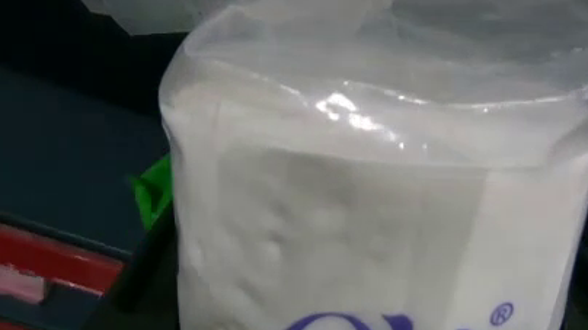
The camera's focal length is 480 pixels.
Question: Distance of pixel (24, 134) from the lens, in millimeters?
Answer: 440 millimeters.

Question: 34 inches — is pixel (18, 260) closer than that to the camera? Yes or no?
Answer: Yes.

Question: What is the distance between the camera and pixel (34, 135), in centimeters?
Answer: 44.0 centimeters.

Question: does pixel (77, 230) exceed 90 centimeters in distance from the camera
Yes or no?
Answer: No.

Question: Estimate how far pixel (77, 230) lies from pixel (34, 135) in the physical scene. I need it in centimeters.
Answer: 10.5 centimeters.

